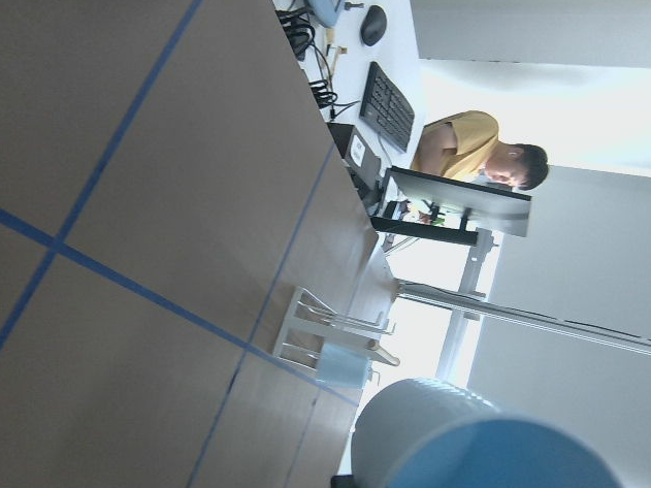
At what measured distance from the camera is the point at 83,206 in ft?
1.432

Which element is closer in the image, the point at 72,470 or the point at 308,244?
the point at 72,470

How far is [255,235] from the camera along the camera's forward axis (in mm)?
713

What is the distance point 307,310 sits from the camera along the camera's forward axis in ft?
3.070

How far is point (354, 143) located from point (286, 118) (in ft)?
1.217

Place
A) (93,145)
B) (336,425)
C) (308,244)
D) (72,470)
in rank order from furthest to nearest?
(336,425), (308,244), (72,470), (93,145)

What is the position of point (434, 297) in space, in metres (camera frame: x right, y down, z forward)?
(0.341, 0.168, 1.499)

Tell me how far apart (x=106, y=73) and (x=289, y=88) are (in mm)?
329

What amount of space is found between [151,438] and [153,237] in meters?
0.255

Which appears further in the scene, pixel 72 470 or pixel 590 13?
pixel 590 13

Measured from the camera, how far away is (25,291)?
1.318 ft

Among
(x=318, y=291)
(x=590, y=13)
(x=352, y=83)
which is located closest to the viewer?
(x=318, y=291)

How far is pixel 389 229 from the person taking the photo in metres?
1.353

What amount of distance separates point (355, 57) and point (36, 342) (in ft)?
3.136

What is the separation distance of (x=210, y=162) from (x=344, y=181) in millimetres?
423

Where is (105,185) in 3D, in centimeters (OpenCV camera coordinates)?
(-20.9, -5.6, 45.5)

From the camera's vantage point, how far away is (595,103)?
7.555 feet

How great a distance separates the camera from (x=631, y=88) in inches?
83.90

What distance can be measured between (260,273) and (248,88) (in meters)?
0.277

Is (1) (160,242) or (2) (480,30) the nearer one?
(1) (160,242)

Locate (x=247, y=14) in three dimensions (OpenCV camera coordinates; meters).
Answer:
(-0.097, -0.284, 0.595)

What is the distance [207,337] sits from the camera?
653 mm

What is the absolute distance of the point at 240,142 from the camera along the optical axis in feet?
2.086
